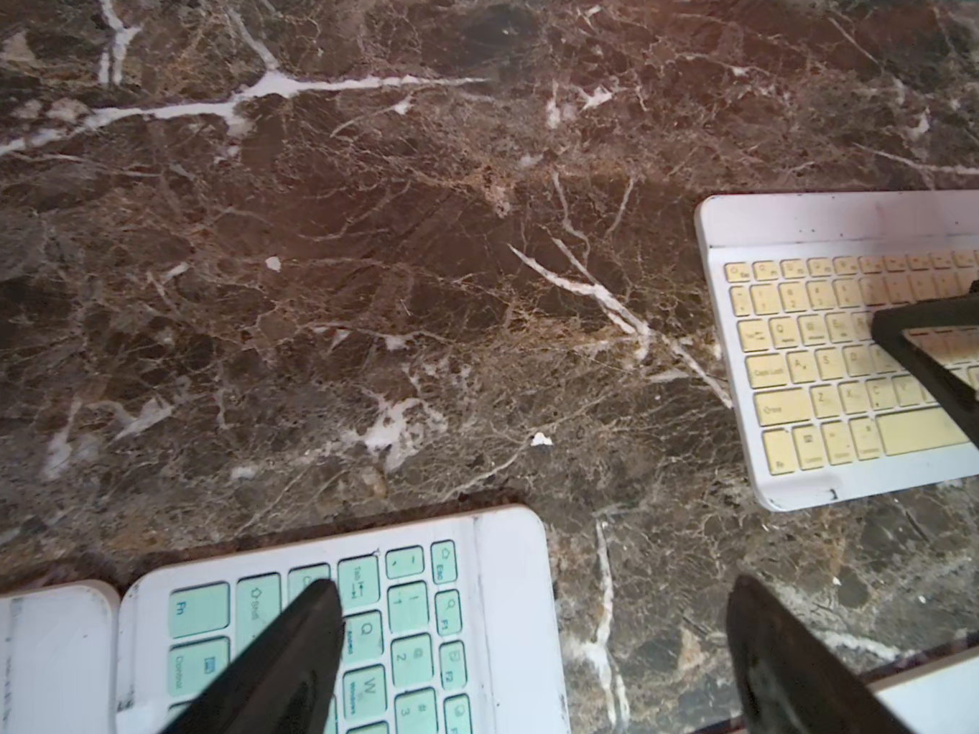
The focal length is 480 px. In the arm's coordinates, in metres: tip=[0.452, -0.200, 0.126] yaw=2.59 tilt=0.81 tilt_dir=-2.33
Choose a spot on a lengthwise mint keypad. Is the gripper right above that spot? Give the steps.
Lengthwise mint keypad: at (420, 628)
Spot straight below the gripper: (476, 553)
Error right in the image ~ -0.020 m
Error up in the image ~ -0.024 m
Image right, in the arm's axes = (cos(yaw), sin(yaw)) = (cos(2.59), sin(2.59)) = (-0.852, 0.524)
Image up, in the arm's axes = (-sin(yaw), cos(yaw)) = (-0.524, -0.852)
Move = error right * image right + error up * image up = -0.020 * (-0.852, 0.524) + (-0.024) * (-0.524, -0.852) = (0.030, 0.010) m
New position = tip + move = (0.452, -0.200) + (0.030, 0.010) = (0.482, -0.190) m
Distance to move = sqrt(0.030**2 + 0.010**2) = 0.032 m
Lined up (within 0.02 m)? 0.032 >= 0.02, so no
